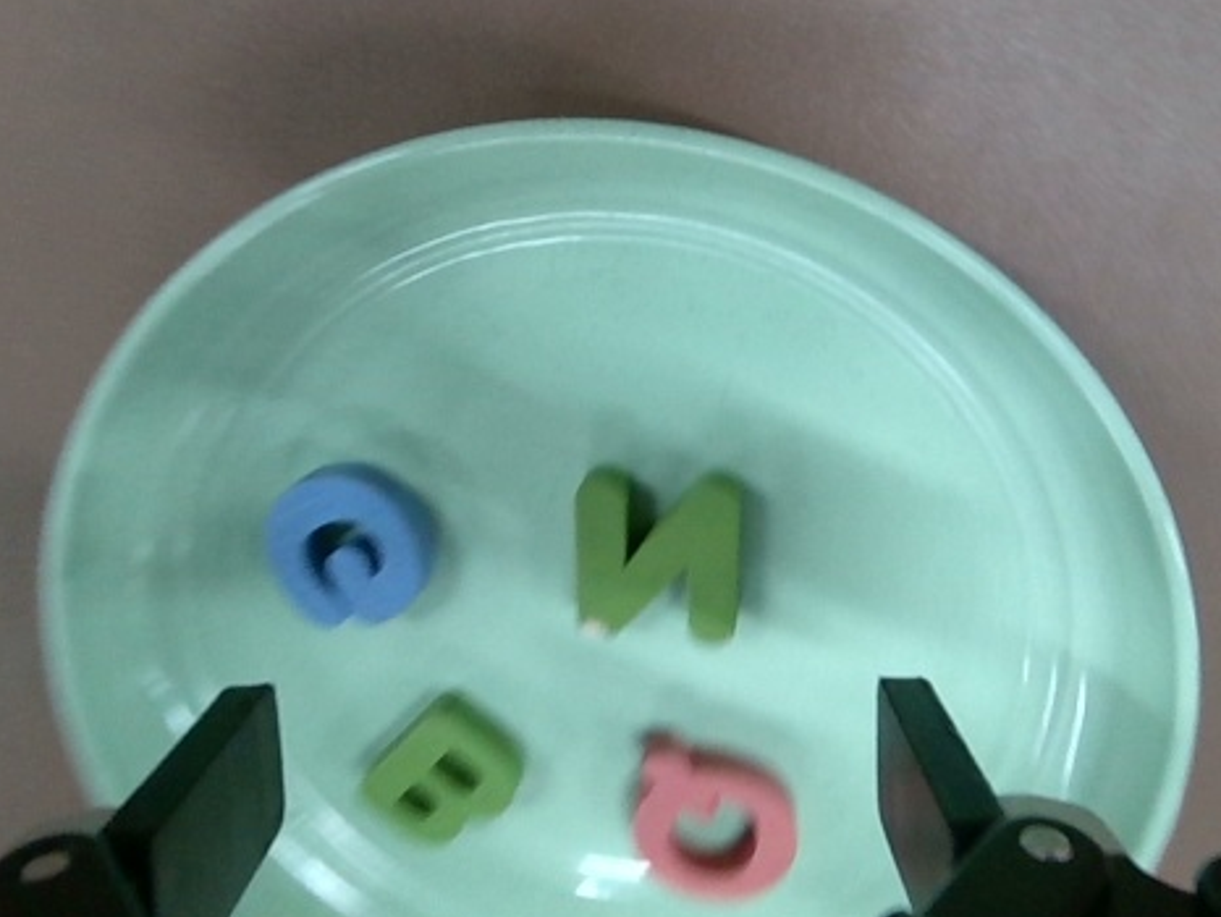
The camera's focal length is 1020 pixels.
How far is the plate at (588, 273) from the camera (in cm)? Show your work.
True size ≈ 18.7 cm
Edge pixels: (43, 538), (1177, 538)
Apparent size = 1177 − 43 = 1134 px
Distance from the camera = focal length × true size / apparent size = 1020 × 18.7 / 1134 = 16.8 cm
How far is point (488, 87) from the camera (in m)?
0.175
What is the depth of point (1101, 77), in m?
0.163
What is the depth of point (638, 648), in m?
0.197
